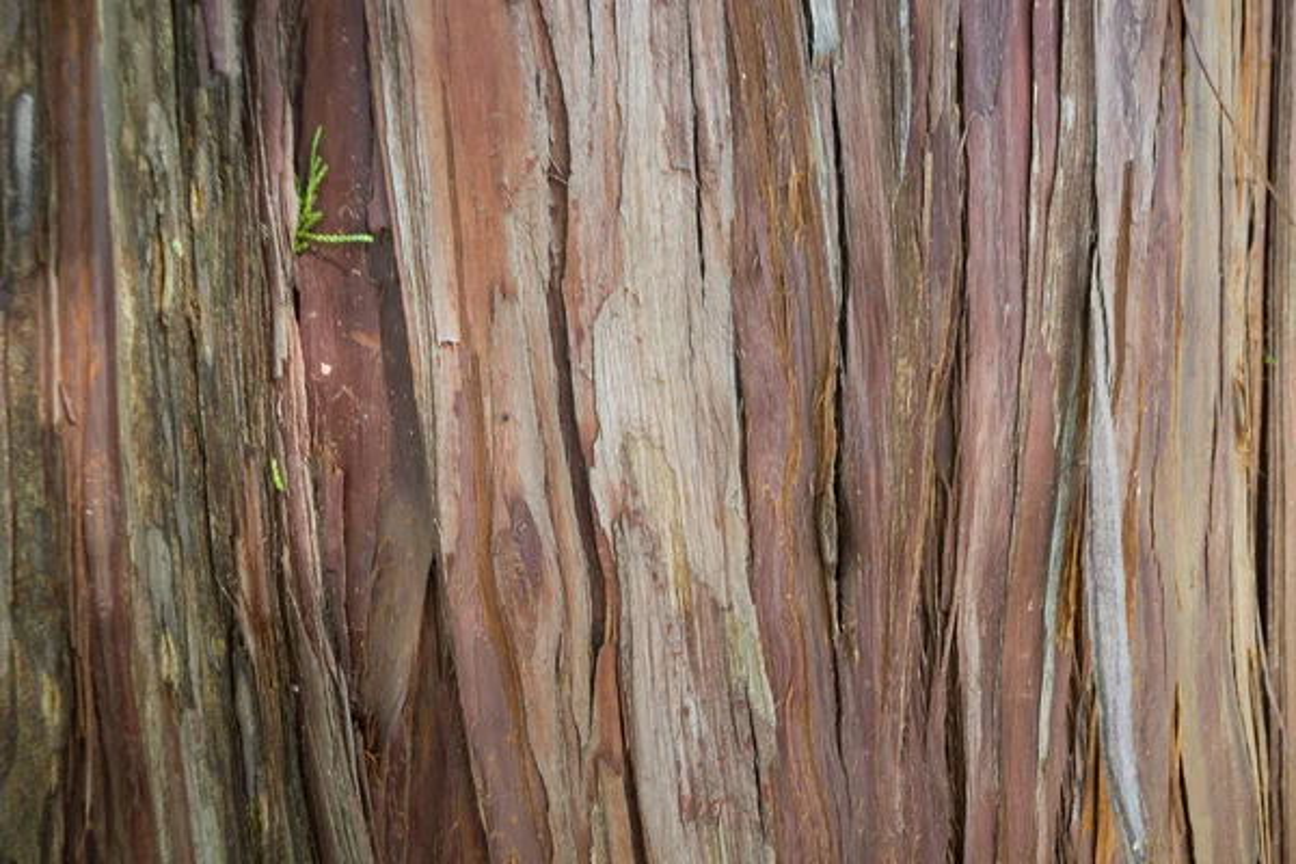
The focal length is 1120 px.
Query: How long is the small green sprout at column 312, row 212 from one end to the other?
Result: Approx. 4.2 centimeters
Query: What's the distance to the small green sprout at column 312, row 212 from the camera position?
Result: Approx. 41.1 centimeters
Query: Please work out how wide the small green sprout at column 312, row 212 is.
Result: Approx. 2.9 centimeters
